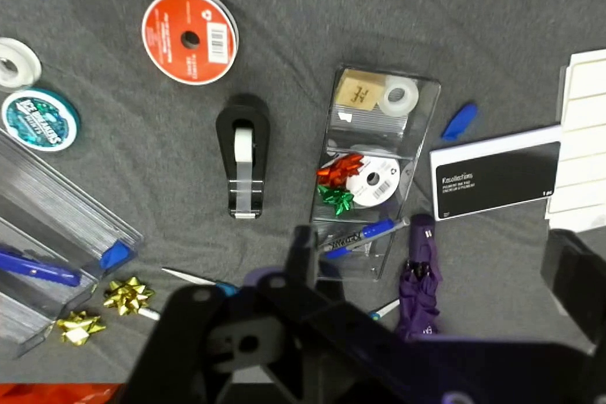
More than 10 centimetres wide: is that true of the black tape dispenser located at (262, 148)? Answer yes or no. No
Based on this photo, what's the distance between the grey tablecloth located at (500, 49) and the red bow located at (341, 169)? Roughly 25.7 centimetres
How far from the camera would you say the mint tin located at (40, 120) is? Roughly 51.1 centimetres
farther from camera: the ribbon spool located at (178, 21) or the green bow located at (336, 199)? The green bow
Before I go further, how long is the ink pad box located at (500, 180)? Roughly 19.7 centimetres
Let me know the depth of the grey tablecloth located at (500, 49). Roughly 55.0 centimetres
